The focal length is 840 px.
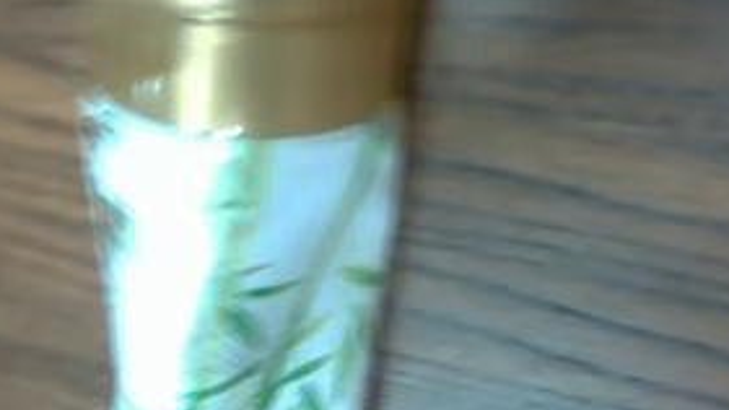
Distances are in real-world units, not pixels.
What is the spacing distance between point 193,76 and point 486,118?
0.055 m

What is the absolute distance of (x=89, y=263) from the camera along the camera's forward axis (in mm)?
181

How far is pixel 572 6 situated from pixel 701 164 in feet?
0.111

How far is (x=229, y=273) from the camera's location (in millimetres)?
131

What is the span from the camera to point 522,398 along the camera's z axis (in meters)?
0.168

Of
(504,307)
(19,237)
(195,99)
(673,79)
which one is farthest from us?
(19,237)

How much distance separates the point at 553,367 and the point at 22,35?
12.4 cm

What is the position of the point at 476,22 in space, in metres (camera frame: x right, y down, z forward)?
(0.018, -0.031, 0.146)

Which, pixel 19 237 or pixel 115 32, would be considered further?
pixel 19 237

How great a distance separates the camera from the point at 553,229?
155mm

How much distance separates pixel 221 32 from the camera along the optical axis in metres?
0.118

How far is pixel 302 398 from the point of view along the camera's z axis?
14.9 centimetres

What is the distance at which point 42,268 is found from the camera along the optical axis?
184 mm

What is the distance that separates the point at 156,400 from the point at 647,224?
0.290ft

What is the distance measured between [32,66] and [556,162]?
105 mm

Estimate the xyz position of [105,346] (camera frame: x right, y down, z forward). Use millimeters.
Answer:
(-60, 32, 187)

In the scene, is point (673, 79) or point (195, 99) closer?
point (195, 99)

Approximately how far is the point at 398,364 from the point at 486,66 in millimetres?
62

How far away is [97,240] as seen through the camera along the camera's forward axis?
0.178 m

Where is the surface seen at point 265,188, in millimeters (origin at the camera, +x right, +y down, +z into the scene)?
(-15, -3, 128)

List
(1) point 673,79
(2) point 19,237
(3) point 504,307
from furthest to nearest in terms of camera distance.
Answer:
(2) point 19,237, (3) point 504,307, (1) point 673,79

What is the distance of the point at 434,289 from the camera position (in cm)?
16.4

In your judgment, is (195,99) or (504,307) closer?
(195,99)
